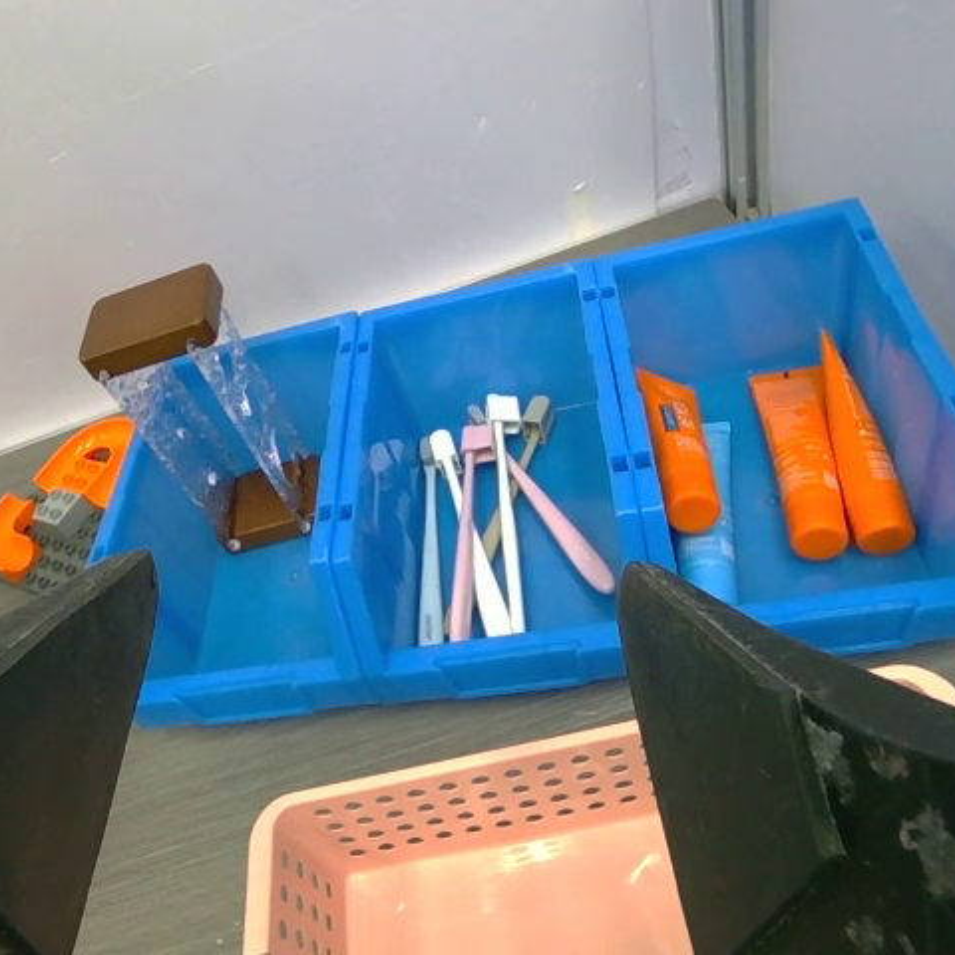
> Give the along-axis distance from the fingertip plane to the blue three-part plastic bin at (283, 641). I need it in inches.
Approximately 7.4 inches.
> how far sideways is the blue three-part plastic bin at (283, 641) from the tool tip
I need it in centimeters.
Roughly 7.0 centimeters left for the blue three-part plastic bin at (283, 641).
